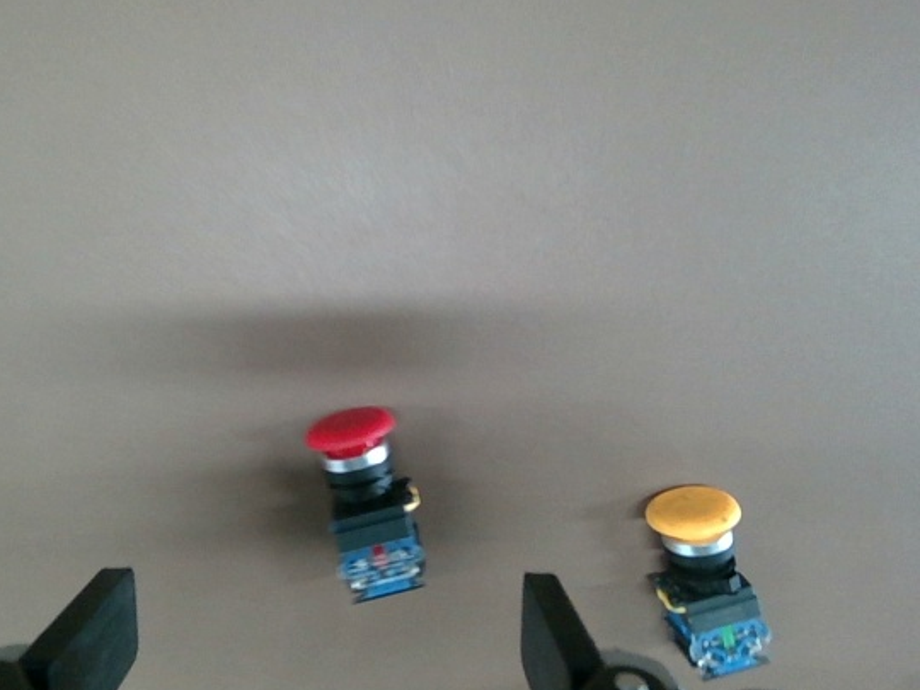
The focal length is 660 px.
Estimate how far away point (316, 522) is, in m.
0.307
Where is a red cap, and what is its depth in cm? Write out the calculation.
Pixel: (346, 433)
Endpoints: (306, 442), (393, 424)
Size in the image = √((393 − 306)² + (442 − 424)²) = 89 px
Physical size ≈ 3.8 cm
Distance from the camera = focal length × physical size / size in the image = 660 × 3.8 / 89 = 28.2 cm
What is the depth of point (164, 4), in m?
0.272
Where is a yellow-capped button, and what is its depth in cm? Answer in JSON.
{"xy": [694, 513], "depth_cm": 29.3}
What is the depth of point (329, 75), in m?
0.279
